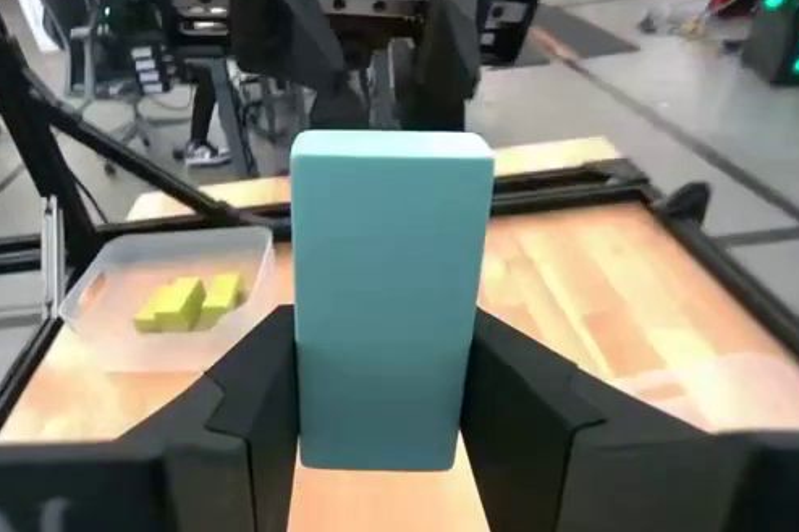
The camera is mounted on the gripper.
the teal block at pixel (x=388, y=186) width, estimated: 30mm.
